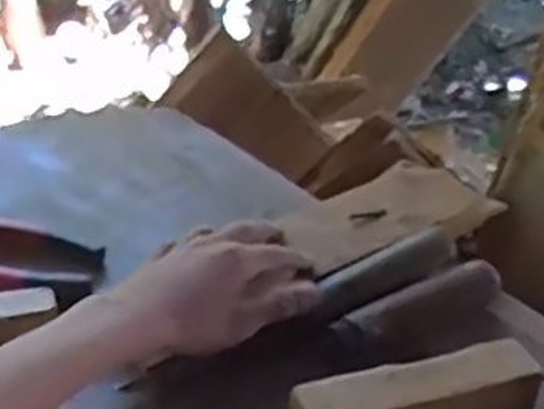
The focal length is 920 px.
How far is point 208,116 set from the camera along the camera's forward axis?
80.1 cm

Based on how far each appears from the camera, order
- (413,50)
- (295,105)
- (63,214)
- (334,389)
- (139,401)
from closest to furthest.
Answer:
(334,389)
(139,401)
(63,214)
(295,105)
(413,50)

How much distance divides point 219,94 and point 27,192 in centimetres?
19.9

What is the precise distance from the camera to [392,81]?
1.08 metres

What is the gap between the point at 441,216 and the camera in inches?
25.51

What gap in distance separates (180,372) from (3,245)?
0.517ft

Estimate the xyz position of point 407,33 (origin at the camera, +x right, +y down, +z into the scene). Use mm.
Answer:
(150, -189, 1029)

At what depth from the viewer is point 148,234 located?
2.069 ft

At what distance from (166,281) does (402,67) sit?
0.65m

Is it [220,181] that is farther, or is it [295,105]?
[295,105]

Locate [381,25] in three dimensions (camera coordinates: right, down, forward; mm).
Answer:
(114, -187, 968)

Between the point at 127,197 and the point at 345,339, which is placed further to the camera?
the point at 127,197

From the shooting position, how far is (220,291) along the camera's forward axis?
1.648ft

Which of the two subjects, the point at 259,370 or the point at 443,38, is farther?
the point at 443,38

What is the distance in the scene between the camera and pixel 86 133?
0.71 meters

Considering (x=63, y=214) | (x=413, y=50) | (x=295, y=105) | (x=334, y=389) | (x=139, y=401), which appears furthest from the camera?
(x=413, y=50)

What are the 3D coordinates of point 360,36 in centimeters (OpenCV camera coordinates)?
(9.2, -17.4, 95.9)

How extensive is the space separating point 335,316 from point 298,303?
0.04 metres

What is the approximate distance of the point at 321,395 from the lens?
1.501ft

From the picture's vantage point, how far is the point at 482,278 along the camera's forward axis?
591 millimetres

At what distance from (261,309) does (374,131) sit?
1.270 ft

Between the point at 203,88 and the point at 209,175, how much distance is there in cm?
12.2

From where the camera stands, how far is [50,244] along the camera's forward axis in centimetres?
59.6
